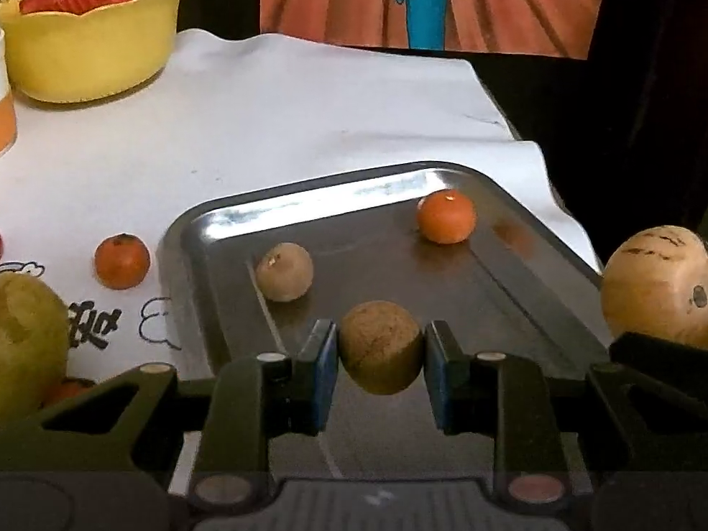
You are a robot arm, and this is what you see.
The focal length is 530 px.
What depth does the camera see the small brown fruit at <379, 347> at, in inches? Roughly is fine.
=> 6 in
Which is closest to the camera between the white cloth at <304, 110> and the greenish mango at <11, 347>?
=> the greenish mango
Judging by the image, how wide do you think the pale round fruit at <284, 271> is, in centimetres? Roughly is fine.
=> 3 cm
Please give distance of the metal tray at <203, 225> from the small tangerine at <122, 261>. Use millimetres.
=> 57 mm
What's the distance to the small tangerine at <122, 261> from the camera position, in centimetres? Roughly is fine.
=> 25 cm
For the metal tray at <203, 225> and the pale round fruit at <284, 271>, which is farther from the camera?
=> the metal tray
